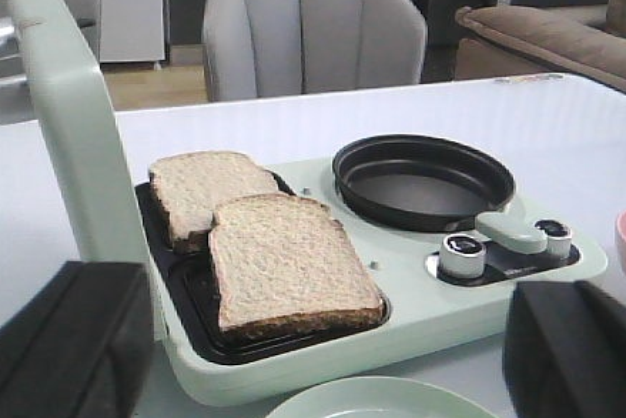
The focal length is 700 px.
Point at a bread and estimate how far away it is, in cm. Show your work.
Location: (293, 276)
Edges: (214, 271), (357, 256)
Size in pixels = sqrt((357 - 214)^2 + (271 - 256)^2) = 144 px
Physical size ≈ 10.3 cm
Depth = focal length * physical size / size in pixels = 700 * 10.3 / 144 = 50.1 cm
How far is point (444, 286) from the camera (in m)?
0.507
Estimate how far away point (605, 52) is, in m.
1.636
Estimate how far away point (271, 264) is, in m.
0.486
